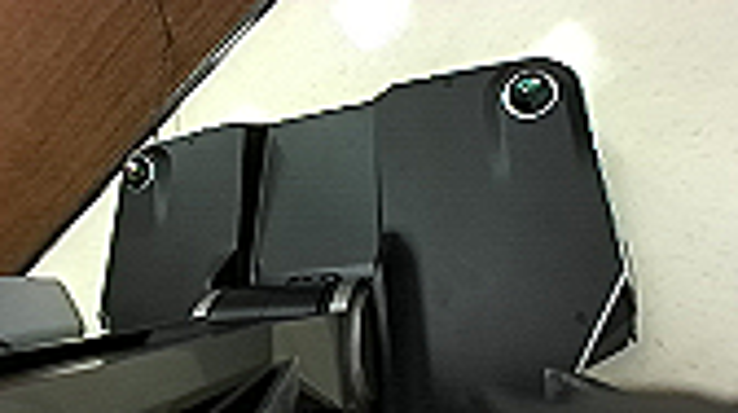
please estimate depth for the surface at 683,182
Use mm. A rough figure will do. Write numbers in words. Six hundred ten millimetres.
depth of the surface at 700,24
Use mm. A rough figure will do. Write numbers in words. Six hundred thirty-five millimetres.
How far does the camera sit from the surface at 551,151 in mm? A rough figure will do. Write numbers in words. Four hundred six millimetres.
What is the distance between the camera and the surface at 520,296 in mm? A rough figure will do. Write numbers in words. Three hundred eighty-two millimetres.
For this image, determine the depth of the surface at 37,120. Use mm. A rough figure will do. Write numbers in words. One thousand sixty-six millimetres.
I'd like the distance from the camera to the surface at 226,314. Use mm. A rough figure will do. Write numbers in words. Three hundred seventy-five millimetres.
